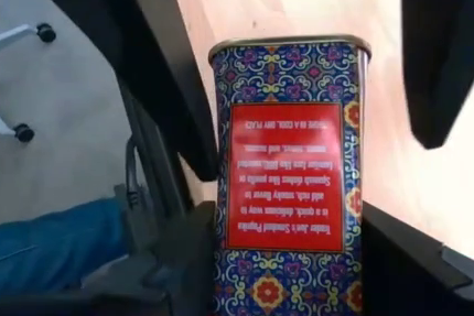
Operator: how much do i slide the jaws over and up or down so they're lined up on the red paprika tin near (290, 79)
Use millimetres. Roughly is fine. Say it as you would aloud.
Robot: Two millimetres to the right, forty-one millimetres up.
